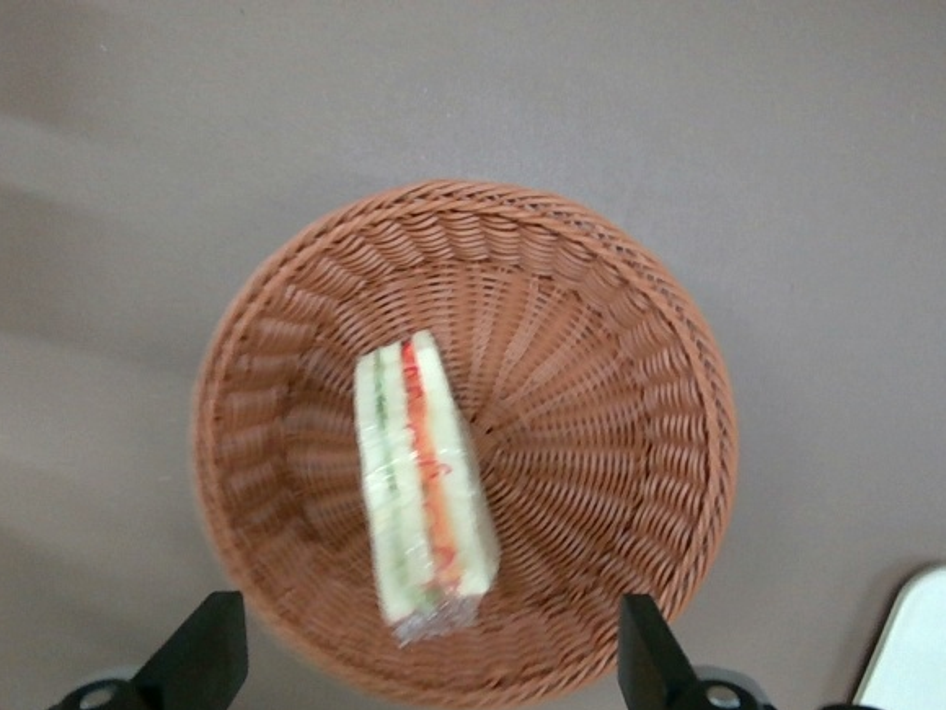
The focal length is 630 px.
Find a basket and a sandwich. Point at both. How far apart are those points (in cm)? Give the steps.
Basket: at (610, 408), depth ≈ 37.0 cm
Sandwich: at (424, 482), depth ≈ 29.6 cm
Difference in the image plane ≈ 10.7 cm
Depth difference = 37.0 − 29.6 = 7.4 cm
Distance = √(difference in the image plane² + depth difference²) = √(10.7² + 7.4²) = 13.0 cm
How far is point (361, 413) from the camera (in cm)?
32.5
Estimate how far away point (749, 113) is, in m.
0.357
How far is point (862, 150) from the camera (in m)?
0.359
